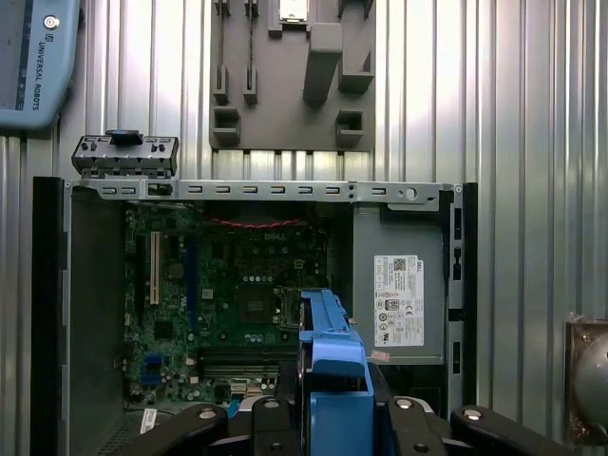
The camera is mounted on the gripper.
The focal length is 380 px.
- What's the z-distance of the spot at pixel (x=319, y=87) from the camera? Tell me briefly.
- 42.7 cm from the camera.
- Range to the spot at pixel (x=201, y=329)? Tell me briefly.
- It's about 45.2 cm away.
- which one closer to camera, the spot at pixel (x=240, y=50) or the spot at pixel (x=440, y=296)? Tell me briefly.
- the spot at pixel (x=440, y=296)
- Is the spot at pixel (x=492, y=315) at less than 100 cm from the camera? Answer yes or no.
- Yes.
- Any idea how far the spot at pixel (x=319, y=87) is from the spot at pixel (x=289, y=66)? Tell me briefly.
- Somewhere around 6.8 cm.
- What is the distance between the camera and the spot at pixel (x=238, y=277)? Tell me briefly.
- 45.4 cm or so.
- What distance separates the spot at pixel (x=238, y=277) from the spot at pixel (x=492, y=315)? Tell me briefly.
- That's roughly 32.6 cm.
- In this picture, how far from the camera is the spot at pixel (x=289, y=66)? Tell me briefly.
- Estimated at 46.7 cm.
